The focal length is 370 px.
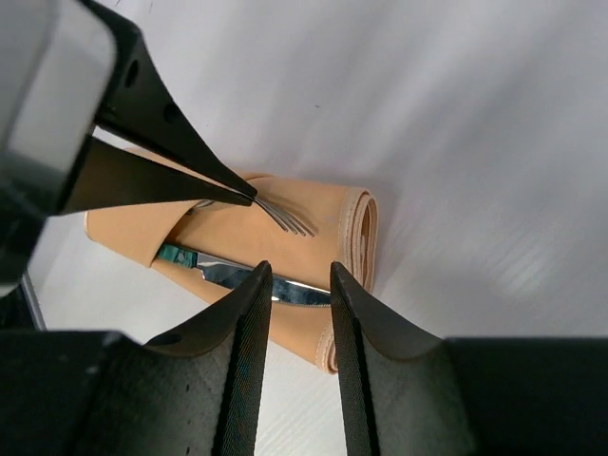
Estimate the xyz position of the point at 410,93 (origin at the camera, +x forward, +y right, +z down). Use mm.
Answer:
(190, 54, -69)

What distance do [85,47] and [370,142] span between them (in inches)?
5.81

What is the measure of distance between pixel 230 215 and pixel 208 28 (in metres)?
0.164

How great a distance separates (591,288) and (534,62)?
0.097 m

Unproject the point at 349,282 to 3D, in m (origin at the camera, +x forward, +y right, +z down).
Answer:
(0.122, 0.014, 0.018)

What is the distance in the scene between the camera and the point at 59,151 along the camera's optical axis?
8.2 centimetres

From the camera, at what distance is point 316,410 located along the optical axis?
0.662ft

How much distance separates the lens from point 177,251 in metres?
0.257

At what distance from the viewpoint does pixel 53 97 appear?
0.077 m

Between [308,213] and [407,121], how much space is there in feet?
0.227

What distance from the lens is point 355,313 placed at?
0.093 meters

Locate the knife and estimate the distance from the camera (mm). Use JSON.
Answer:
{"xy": [290, 292], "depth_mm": 204}

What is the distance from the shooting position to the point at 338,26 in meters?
0.221

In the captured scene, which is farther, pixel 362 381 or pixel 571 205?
pixel 571 205

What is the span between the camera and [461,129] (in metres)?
0.174

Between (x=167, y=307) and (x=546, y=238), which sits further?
(x=167, y=307)

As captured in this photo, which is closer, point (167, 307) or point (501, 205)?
point (501, 205)

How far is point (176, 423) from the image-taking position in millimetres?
51
